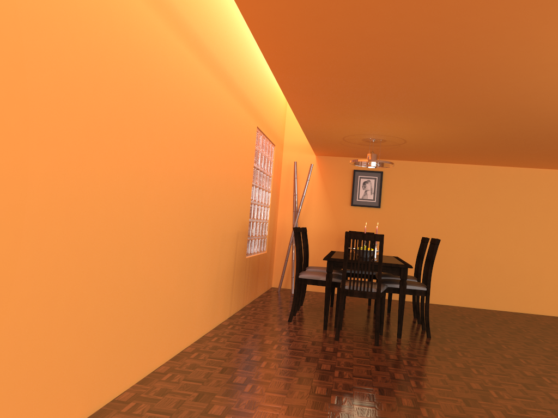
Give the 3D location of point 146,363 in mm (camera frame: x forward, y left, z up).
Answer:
(2426, 663, -778)

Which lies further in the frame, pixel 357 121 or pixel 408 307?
pixel 408 307

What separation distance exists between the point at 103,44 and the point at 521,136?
3512 millimetres

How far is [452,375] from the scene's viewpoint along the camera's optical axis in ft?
9.46

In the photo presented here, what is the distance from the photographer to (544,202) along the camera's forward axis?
569cm

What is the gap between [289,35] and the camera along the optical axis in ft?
7.54

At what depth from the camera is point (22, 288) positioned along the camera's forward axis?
4.79 ft

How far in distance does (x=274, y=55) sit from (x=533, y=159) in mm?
3749

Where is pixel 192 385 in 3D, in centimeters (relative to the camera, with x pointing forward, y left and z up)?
(235, 42, -86)

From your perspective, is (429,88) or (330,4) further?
(429,88)

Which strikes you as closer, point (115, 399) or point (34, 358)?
point (34, 358)

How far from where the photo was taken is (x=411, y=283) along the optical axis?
397 centimetres

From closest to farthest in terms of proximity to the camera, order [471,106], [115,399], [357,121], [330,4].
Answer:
[330,4] < [115,399] < [471,106] < [357,121]

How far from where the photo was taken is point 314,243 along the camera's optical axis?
6089 mm

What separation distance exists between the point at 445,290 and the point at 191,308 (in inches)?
149

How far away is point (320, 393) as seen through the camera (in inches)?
93.6

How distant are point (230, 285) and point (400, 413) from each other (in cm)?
205

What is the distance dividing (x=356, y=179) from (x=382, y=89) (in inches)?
119

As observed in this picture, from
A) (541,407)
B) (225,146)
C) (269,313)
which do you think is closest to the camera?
(541,407)

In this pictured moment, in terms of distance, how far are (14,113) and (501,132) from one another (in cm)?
369

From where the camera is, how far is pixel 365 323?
428 cm

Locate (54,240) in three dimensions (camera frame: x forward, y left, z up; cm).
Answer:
(160, 74, -10)

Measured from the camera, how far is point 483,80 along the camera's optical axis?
2721 millimetres
